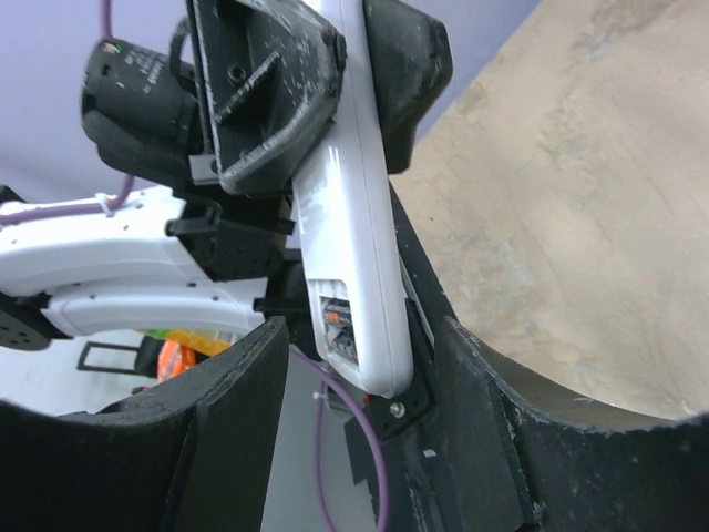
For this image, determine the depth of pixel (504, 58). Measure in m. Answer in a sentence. Pixel (504, 58) appears at a camera distance of 0.522 m.
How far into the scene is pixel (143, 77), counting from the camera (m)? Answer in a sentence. From the lens, pixel (143, 77) is about 0.213 m away.
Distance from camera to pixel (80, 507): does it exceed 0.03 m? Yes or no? Yes
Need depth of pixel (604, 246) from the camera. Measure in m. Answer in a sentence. The distance from the camera to pixel (604, 246) is 0.323 m.
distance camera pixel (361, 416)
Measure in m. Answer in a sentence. The z-distance from the camera to pixel (361, 416) is 0.359 m.
